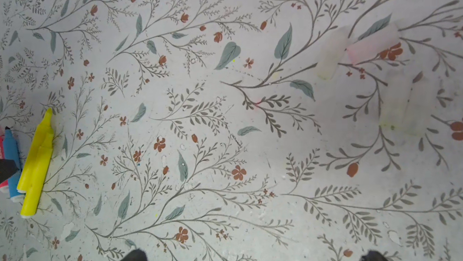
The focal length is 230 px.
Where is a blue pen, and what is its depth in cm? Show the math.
Pixel: (11, 150)
Edge pixels: (8, 127), (18, 201)
Size in the image = √((18 - 8)² + (201 - 127)²) = 75 px
True size ≈ 12.0 cm
Distance = focal length · true size / size in the image = 230 · 12.0 / 75 = 36.8 cm
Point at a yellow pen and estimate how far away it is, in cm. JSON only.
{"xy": [43, 129], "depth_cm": 33.9}
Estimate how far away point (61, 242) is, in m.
0.312
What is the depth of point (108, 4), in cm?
33.1
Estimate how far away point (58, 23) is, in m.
0.374
